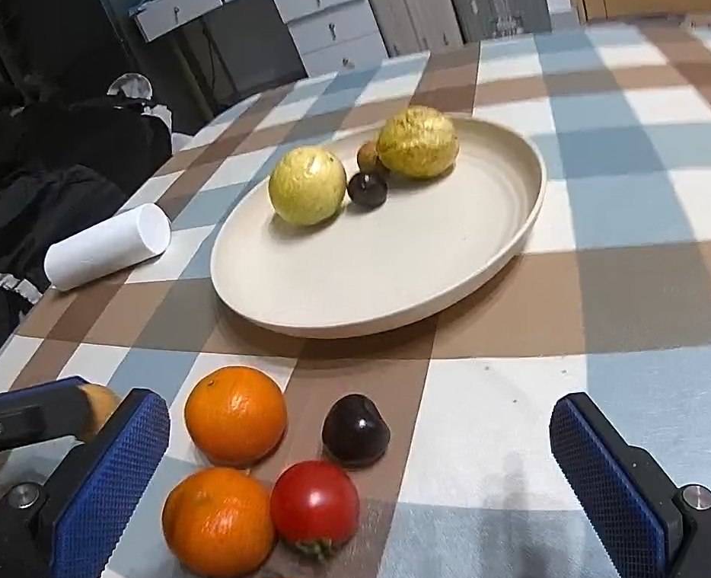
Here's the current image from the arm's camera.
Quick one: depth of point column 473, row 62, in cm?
46 cm.
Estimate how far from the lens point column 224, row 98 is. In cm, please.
223 cm.
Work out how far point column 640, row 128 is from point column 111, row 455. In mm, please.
343 mm.
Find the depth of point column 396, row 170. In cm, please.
29 cm.
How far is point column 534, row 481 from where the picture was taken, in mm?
142 mm.
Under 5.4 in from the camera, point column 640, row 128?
No.
